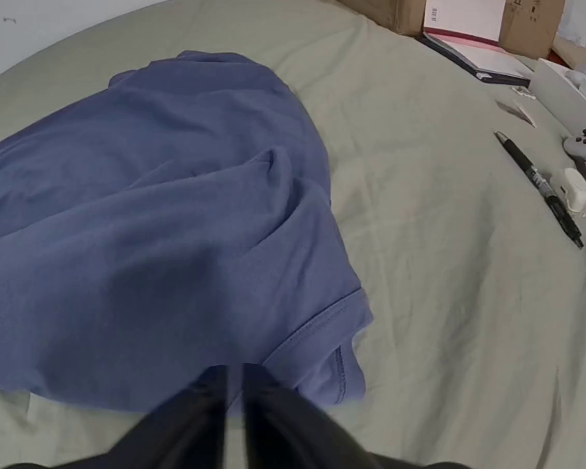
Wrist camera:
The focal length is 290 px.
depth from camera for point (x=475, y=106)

About 297 mm

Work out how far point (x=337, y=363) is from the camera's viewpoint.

About 146 mm

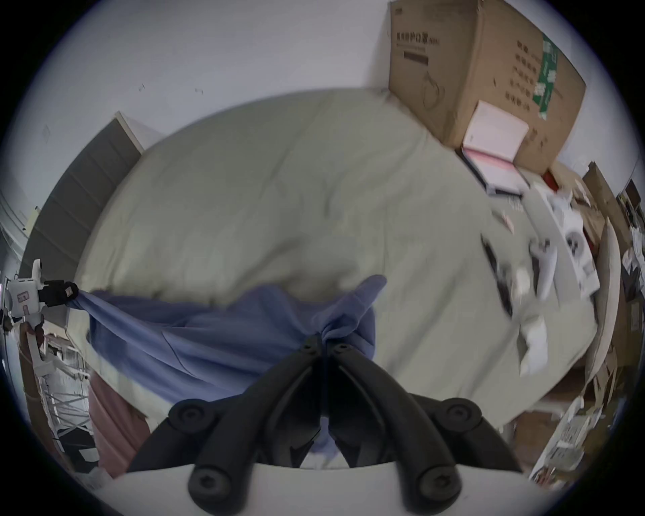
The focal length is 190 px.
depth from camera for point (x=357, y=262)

About 248 mm

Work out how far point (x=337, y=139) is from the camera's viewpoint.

About 396 mm

